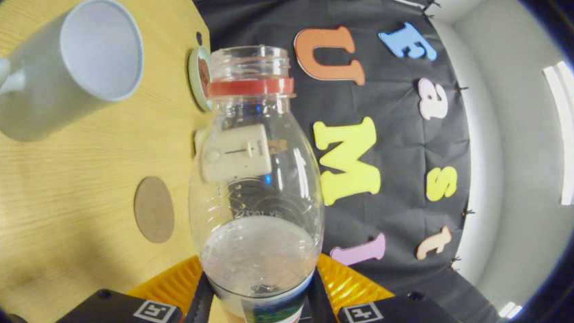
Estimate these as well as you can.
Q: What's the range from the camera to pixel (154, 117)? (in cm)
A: 34.4 cm
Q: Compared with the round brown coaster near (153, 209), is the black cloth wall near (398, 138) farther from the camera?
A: yes
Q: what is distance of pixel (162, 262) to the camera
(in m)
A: 0.268 m
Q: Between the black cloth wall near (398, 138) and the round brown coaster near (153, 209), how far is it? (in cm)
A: 101.8 cm
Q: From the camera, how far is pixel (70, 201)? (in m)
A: 0.138 m
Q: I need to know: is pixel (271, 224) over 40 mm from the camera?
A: yes
